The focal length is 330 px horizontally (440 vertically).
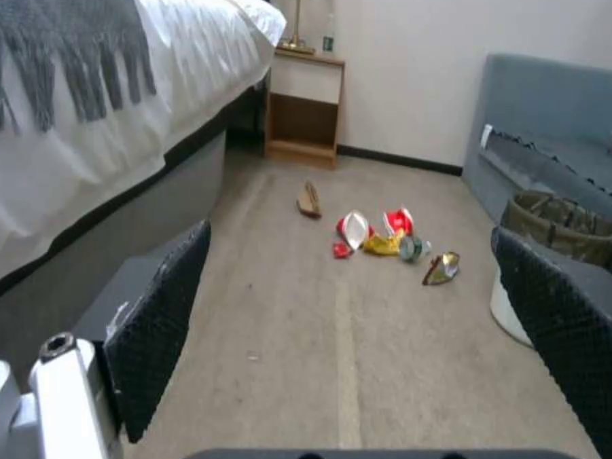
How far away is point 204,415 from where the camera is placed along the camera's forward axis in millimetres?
581

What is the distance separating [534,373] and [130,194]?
3.266ft

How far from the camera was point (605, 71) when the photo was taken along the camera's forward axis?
167.7 cm

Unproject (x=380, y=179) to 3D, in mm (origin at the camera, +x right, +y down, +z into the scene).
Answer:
(405, -204, 1814)

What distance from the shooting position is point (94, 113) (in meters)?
0.51

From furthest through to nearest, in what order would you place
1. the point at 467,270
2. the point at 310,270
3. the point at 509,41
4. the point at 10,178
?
1. the point at 509,41
2. the point at 467,270
3. the point at 310,270
4. the point at 10,178

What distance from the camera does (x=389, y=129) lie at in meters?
2.04

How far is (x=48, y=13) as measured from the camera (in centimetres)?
43.8

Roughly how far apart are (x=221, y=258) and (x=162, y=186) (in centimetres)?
22.2

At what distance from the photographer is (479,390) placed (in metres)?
0.71

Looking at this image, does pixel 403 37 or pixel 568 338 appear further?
pixel 403 37

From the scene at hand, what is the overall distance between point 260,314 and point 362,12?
5.049 ft

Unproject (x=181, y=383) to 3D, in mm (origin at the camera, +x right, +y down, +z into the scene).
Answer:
(-232, 216, 621)

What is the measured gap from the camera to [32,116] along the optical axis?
0.41m

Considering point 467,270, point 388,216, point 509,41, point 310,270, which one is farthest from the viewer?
point 509,41

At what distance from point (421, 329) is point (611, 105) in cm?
166.9

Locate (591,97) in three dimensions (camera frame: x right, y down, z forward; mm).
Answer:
(1497, -519, 1705)

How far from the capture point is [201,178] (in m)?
1.13

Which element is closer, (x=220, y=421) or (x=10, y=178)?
(x=10, y=178)

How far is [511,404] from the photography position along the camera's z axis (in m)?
0.70

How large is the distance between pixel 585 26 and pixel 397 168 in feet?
3.75

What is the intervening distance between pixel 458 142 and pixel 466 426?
1.67 meters

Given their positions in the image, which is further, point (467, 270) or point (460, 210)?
point (460, 210)
